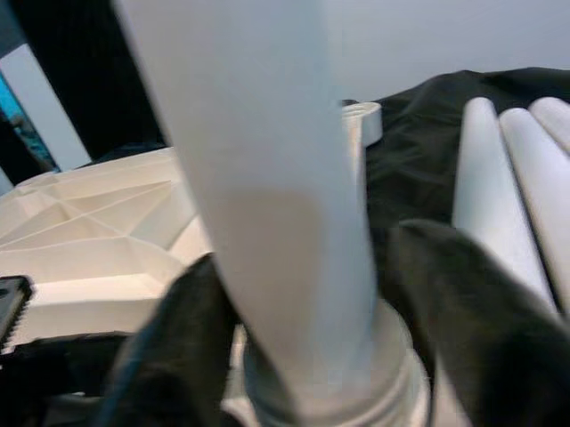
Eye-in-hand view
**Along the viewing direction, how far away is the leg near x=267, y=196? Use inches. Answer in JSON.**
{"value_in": 2.4}

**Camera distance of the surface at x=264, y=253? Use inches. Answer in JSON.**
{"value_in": 2.6}

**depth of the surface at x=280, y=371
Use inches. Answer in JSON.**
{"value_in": 3.1}

